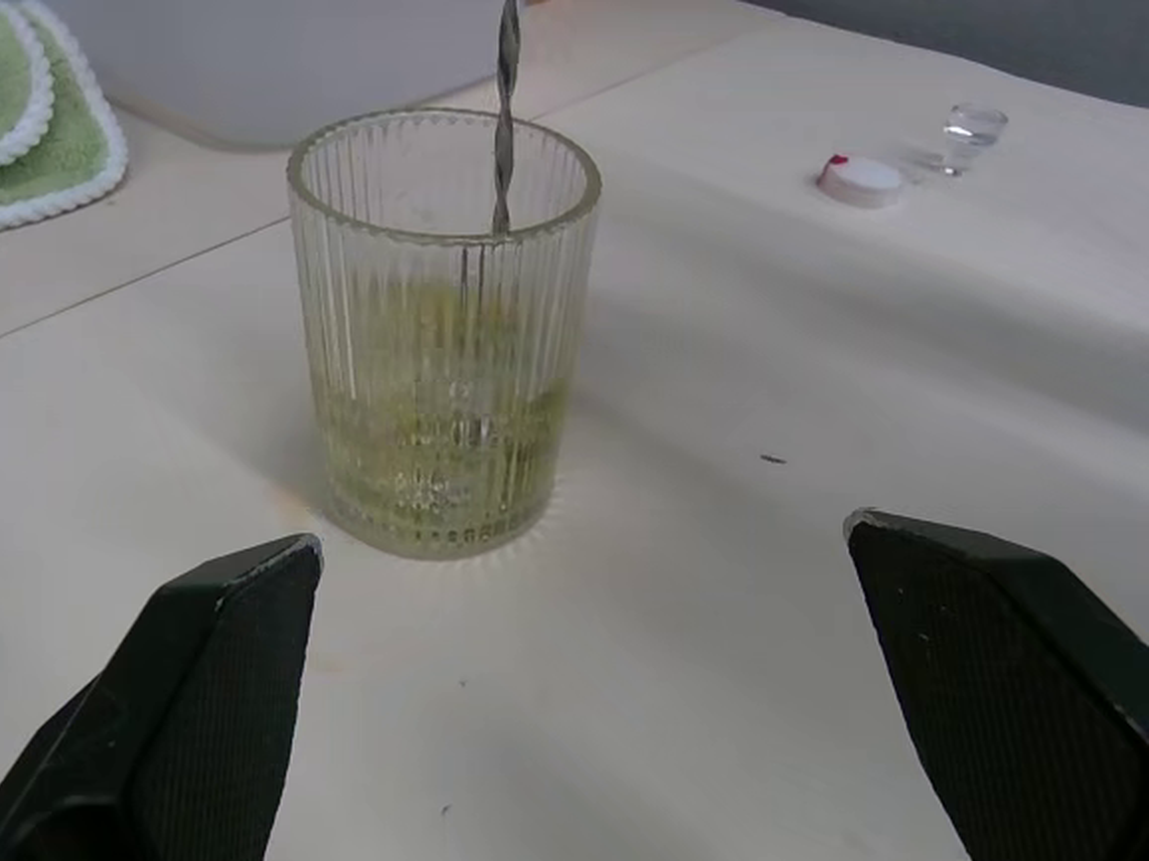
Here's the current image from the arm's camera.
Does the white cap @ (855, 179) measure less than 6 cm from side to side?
Yes.

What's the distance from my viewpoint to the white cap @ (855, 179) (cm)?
39.2 cm.

